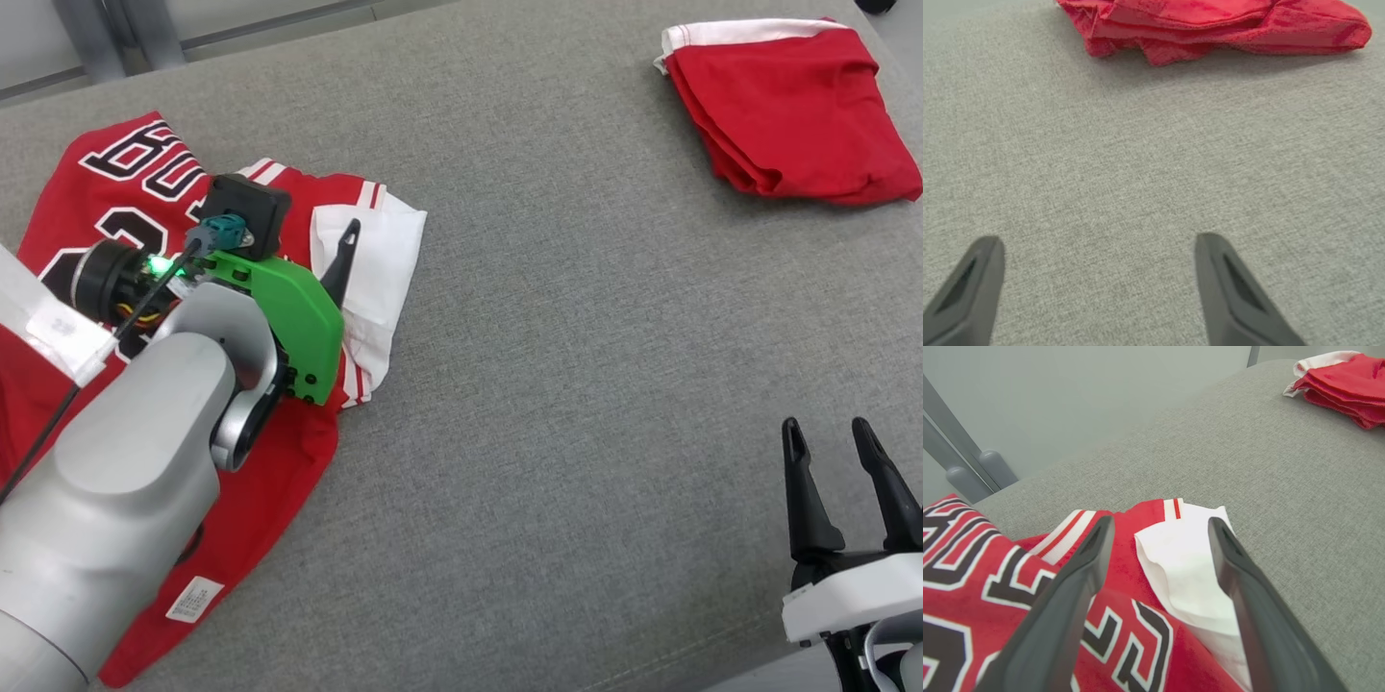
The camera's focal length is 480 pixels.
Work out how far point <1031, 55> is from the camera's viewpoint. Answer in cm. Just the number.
31.2
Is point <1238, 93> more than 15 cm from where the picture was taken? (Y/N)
Y
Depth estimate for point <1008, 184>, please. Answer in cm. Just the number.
21.6
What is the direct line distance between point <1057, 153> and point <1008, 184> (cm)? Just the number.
3.0
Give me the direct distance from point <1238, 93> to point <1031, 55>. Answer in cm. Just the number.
13.6
